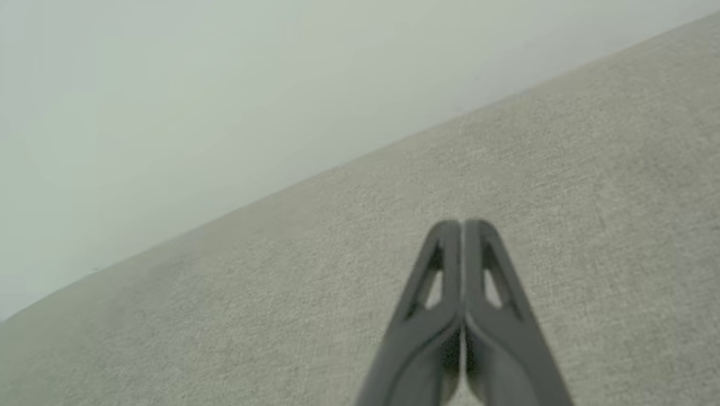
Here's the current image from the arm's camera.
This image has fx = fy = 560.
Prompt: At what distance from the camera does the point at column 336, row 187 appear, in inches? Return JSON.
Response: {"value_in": 18.8}

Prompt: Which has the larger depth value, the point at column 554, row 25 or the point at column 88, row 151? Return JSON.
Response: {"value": "point at column 88, row 151"}

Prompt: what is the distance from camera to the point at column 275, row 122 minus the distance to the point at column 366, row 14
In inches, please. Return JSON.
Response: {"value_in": 4.1}

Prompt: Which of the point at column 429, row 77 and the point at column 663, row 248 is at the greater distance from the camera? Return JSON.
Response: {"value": "point at column 429, row 77"}

